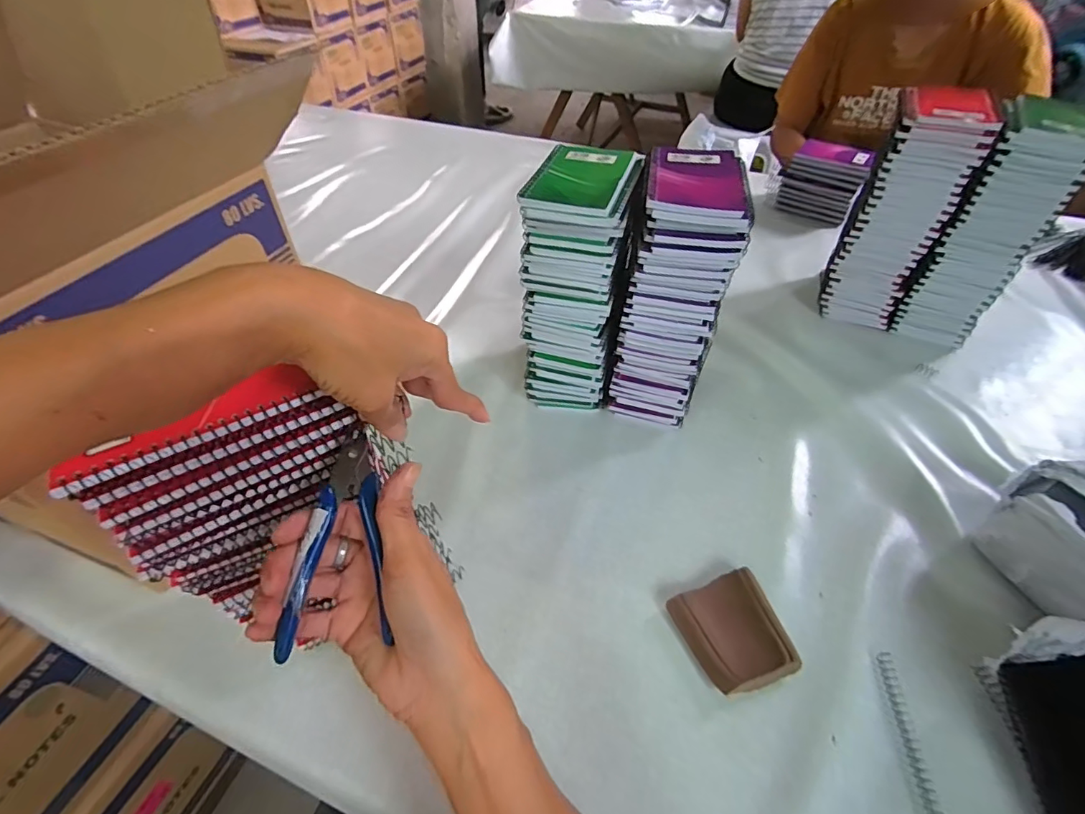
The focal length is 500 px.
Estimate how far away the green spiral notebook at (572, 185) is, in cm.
47.4
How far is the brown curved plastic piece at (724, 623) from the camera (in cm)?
44.2
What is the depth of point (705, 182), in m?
0.46
